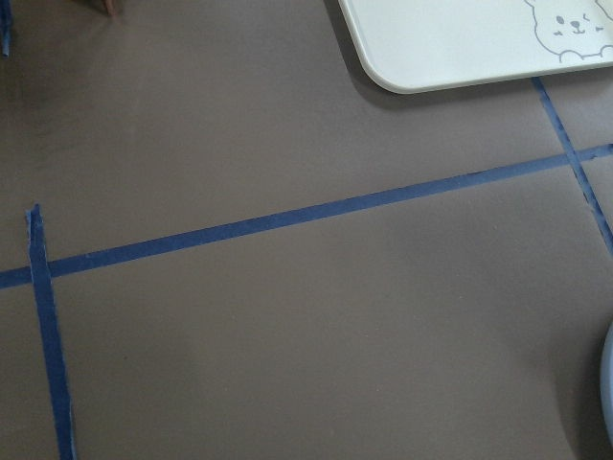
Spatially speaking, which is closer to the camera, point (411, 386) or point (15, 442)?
point (15, 442)

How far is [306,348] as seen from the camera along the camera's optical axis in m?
0.276

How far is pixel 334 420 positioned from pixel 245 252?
116mm

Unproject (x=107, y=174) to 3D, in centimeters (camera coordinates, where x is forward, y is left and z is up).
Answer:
(27.8, 12.5, 3.6)

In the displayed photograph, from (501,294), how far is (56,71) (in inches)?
13.35

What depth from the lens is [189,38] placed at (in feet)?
1.047

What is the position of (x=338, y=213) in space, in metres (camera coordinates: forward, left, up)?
(0.307, -0.022, 0.013)

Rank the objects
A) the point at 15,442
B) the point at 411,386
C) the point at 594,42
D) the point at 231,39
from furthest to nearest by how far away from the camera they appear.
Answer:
the point at 594,42 > the point at 231,39 > the point at 411,386 > the point at 15,442

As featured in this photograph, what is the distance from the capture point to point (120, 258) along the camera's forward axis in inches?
10.48

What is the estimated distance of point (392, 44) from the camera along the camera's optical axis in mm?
357

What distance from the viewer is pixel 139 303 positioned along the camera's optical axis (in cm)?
26.2

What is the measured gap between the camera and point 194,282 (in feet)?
0.893

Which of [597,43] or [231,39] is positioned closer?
[231,39]

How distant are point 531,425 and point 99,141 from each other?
0.338 metres

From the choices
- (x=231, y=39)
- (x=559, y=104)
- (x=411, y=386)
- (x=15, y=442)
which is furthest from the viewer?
(x=559, y=104)

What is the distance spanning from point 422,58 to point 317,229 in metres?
0.173

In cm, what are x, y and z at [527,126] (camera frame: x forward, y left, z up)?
(36.8, -18.2, 8.7)

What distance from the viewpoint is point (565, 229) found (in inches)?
13.69

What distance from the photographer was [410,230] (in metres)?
0.316

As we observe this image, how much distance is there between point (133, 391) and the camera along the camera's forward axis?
0.248m

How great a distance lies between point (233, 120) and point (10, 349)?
0.192 m

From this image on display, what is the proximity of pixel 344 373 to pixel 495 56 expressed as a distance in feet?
0.959

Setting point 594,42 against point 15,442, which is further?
point 594,42
